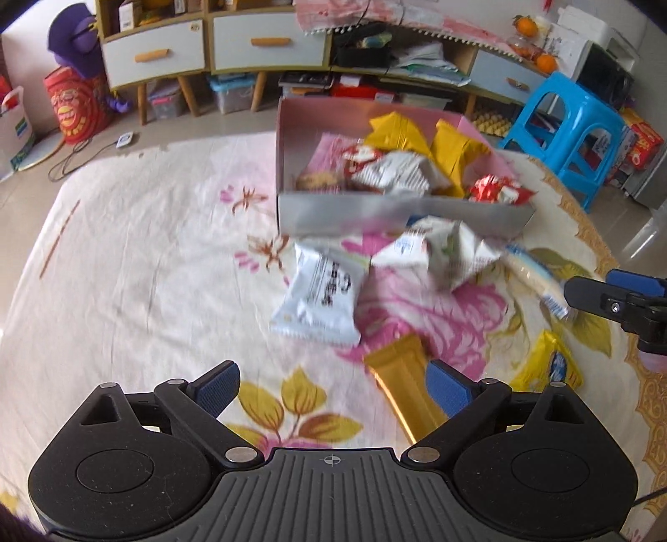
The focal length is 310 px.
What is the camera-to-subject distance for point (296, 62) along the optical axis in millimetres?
826

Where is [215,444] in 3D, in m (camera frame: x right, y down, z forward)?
(-0.028, 0.037, 0.063)

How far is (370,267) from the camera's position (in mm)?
253

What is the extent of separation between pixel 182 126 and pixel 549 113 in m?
1.554

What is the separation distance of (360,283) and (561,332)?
0.202 metres

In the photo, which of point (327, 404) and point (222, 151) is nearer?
point (327, 404)

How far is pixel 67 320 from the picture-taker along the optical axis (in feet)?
0.634

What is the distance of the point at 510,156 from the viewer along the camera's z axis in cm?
41.2

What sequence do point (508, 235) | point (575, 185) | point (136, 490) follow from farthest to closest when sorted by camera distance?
point (575, 185) → point (508, 235) → point (136, 490)

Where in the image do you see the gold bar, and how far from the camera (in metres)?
[407,390], 0.189 metres

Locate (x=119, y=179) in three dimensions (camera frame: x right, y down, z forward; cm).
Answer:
(-25.1, -12.8, 28.5)

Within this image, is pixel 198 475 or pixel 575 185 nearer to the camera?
pixel 198 475

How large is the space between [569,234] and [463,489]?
0.412 metres

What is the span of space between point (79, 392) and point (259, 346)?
0.151 m

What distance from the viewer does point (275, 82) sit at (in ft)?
3.104

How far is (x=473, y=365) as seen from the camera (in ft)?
0.693

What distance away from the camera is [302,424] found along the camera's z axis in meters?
0.183

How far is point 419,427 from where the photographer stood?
0.176m

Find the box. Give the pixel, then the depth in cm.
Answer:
(396, 217), 25.2 cm
